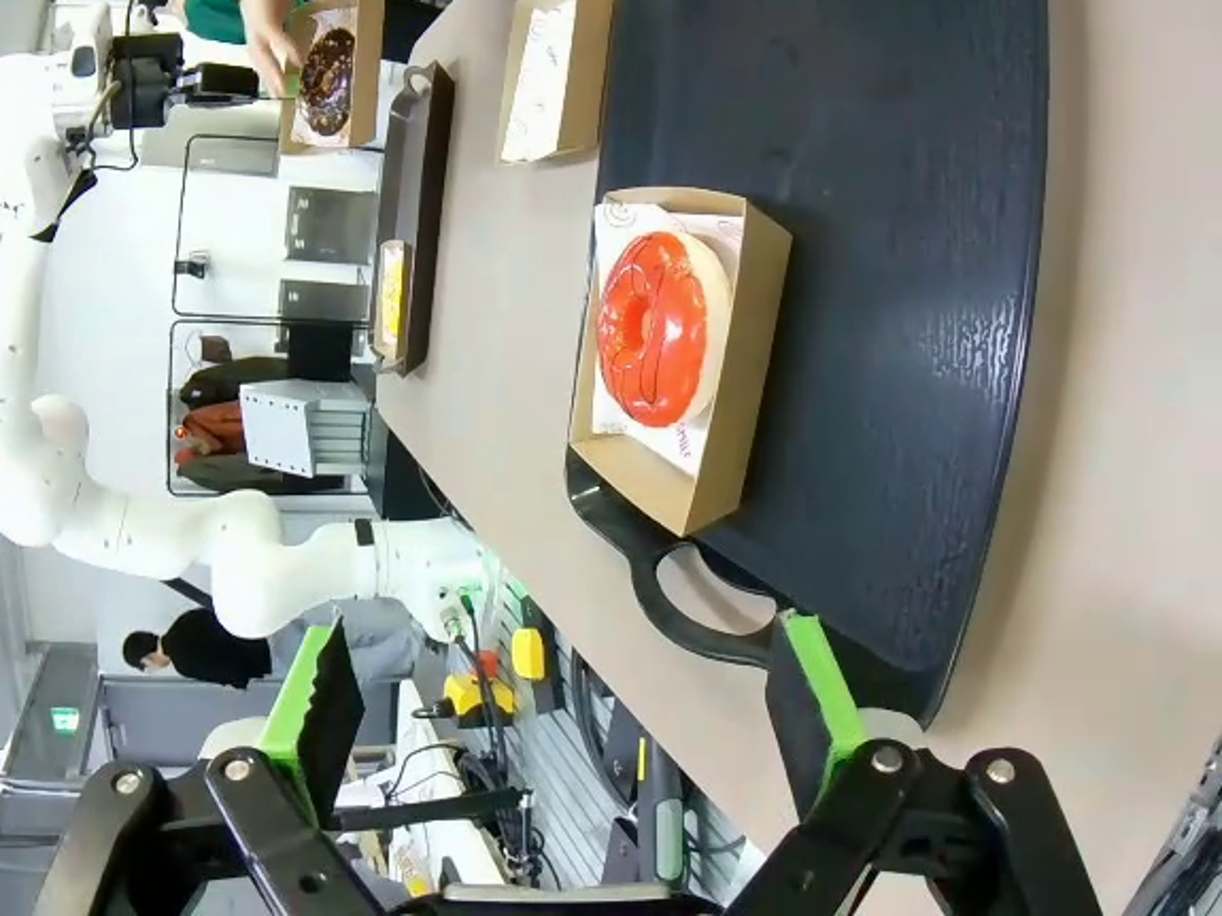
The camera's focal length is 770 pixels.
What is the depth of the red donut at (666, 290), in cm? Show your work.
Real size ≈ 8.9 cm
Edge pixels: (650, 426), (672, 234)
Size in pixels = √((672 - 650)² + (426 - 234)²) = 193 px
Depth = focal length × real size / size in pixels = 770 × 8.9 / 193 = 35.5 cm
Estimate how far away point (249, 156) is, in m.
3.923
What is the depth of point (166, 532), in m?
0.933
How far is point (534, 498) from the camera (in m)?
0.584
